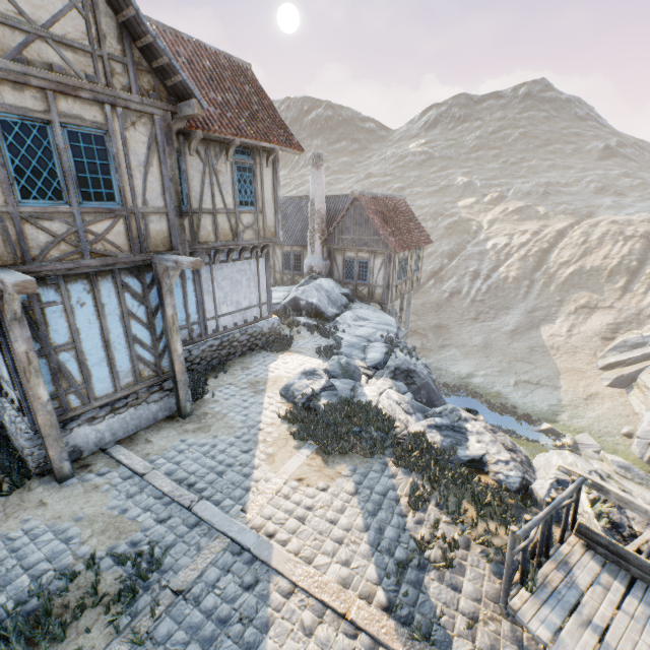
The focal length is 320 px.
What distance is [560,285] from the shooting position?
3772 cm

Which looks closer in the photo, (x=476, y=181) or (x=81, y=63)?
(x=81, y=63)

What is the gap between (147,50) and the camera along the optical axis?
20.4ft

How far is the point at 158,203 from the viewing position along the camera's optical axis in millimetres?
7086

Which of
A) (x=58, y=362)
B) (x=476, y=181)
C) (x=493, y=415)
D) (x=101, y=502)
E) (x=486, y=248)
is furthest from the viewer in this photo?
(x=476, y=181)

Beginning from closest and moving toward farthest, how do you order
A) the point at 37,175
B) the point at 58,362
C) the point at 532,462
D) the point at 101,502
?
the point at 37,175 → the point at 101,502 → the point at 58,362 → the point at 532,462

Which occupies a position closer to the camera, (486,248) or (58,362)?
(58,362)

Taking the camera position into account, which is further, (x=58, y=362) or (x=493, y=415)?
(x=493, y=415)

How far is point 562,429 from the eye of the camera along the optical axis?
2286 cm

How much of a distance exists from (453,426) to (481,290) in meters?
37.3

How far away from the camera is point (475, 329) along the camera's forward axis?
36.2m

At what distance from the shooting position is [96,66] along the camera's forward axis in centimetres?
577

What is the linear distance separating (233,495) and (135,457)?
2.48 m

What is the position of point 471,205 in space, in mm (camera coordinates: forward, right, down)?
(61094, 27588, -22433)

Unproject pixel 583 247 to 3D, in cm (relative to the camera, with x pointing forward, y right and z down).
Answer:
(4119, 3276, -985)

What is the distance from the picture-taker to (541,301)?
121 ft

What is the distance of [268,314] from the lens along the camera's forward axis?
1293 cm

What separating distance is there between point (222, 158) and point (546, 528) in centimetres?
1073

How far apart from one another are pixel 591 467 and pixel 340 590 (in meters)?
5.03

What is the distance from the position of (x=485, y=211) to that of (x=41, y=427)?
66.1 meters

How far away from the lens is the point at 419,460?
6.68 m

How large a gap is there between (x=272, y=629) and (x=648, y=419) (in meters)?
27.5

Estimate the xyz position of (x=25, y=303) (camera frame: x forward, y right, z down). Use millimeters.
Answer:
(5777, -5317, -388)
